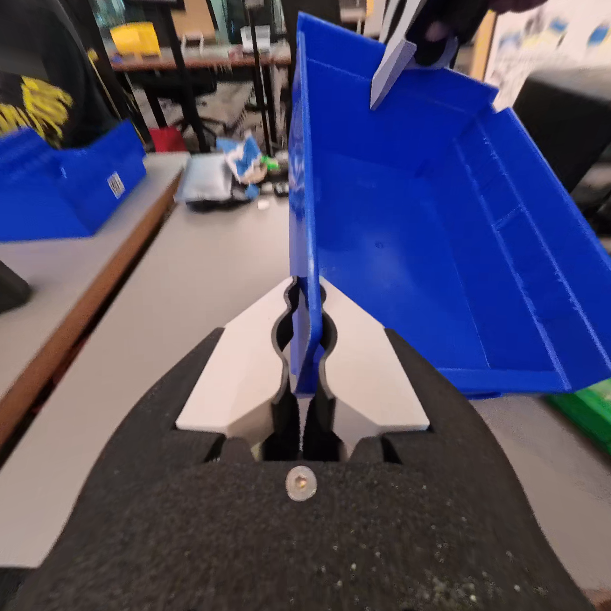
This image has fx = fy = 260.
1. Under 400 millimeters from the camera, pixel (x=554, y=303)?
yes
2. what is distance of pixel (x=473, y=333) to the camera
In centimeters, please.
23.8 centimeters
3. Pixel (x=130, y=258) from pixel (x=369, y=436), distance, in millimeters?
520 millimeters
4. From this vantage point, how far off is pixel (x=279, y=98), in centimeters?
244.6 centimeters
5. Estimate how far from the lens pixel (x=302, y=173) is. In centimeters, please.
15.2 centimeters
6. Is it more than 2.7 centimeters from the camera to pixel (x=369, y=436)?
yes
